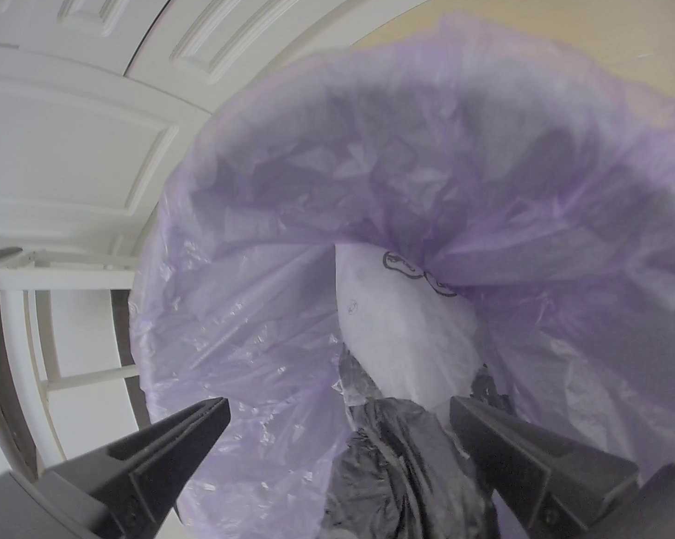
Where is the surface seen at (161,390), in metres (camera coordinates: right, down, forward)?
(-0.100, 0.067, 0.107)

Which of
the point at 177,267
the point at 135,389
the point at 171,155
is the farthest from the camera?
the point at 135,389

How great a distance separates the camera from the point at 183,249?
0.093 metres

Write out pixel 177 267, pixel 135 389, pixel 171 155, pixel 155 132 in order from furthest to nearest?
pixel 135 389, pixel 171 155, pixel 155 132, pixel 177 267

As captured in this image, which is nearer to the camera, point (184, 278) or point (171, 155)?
point (184, 278)

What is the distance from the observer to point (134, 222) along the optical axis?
516 millimetres

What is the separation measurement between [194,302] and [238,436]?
93 millimetres

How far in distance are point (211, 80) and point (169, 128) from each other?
4.72 inches

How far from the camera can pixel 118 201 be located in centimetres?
42.8

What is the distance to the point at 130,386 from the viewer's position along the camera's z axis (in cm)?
74.3

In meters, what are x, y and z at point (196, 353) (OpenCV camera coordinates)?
(-0.077, 0.046, 0.115)

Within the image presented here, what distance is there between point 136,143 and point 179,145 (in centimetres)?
8.4

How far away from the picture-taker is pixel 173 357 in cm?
11.0

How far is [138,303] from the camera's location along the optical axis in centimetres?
9.7

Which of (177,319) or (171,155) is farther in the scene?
(171,155)

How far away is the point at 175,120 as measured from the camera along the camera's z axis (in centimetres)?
33.7

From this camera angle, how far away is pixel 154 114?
0.305 metres

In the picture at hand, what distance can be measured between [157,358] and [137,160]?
1.569ft

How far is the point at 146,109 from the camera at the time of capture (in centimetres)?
28.6

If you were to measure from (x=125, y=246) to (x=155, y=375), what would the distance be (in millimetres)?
737

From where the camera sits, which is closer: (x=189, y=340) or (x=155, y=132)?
(x=189, y=340)

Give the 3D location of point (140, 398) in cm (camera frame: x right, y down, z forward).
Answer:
(-84.3, 53.6, 75.1)

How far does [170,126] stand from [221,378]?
0.452m
